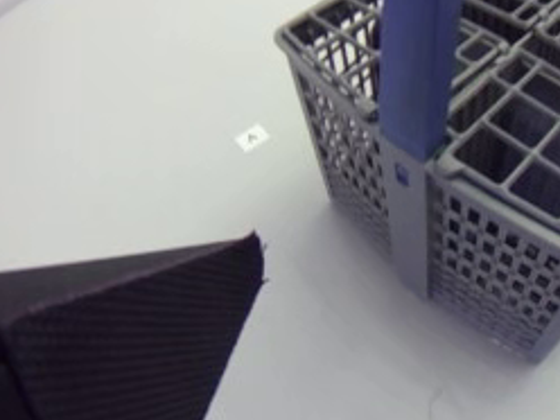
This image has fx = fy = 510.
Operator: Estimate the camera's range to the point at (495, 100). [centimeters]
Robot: About 15.3 cm.
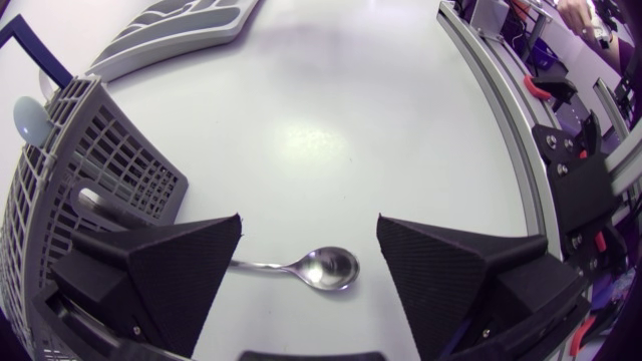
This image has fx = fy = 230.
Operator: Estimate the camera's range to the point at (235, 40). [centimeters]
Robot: About 28.3 cm.
